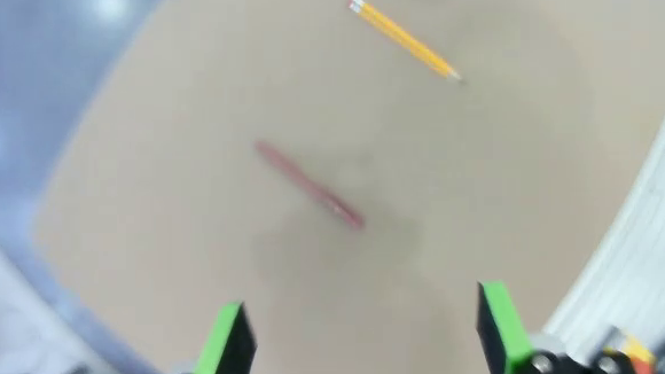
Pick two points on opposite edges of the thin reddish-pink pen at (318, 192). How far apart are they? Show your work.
Physical span ≈ 14.5 cm
Edges: (255, 143), (363, 226)
Apparent span = √((363 − 255)² + (226 − 143)²) = 136 px
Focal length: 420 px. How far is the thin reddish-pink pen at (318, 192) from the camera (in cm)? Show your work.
Distance = focal length × physical span / apparent span = 420 × 14.5 / 136 = 44.8 cm
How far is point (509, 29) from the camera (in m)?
0.431
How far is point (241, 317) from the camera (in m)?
0.133
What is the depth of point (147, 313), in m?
0.441
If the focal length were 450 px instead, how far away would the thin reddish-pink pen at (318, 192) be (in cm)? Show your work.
Distance = focal length × physical span / apparent span = 450 × 14.5 / 136 = 48.0 cm
